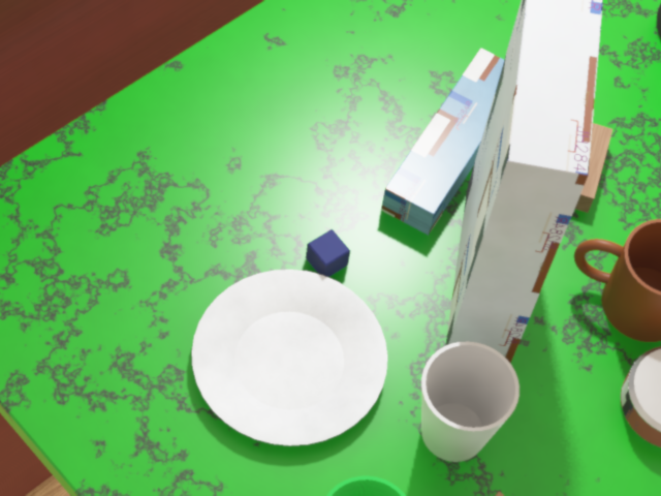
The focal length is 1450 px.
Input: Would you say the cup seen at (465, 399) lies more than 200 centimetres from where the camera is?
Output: nope
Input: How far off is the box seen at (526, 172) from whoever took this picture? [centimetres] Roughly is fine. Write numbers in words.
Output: one hundred centimetres
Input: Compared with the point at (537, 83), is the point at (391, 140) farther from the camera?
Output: yep
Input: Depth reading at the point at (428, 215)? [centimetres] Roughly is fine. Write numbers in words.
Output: one hundred twenty-nine centimetres
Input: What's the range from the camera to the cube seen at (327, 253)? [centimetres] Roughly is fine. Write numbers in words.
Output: one hundred twenty-seven centimetres
